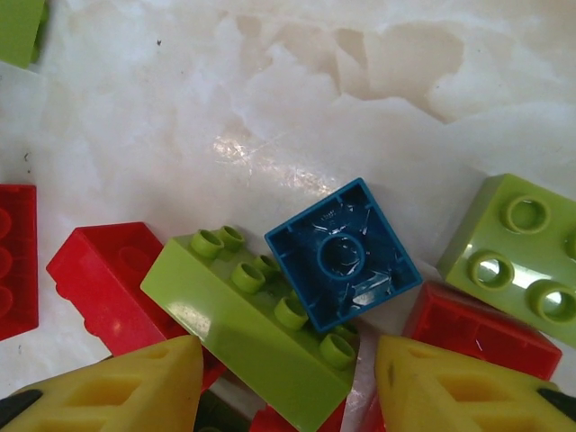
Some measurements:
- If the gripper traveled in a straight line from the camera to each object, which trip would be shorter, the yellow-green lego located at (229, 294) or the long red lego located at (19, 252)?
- The yellow-green lego
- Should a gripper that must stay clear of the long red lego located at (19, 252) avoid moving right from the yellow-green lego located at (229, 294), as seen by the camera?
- No
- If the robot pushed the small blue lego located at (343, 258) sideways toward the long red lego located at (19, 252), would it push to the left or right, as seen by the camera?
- Left
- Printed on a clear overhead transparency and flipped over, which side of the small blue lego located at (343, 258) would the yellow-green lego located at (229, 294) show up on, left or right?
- Right
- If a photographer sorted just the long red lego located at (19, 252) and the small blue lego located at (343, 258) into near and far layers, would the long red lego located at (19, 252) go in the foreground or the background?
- The background
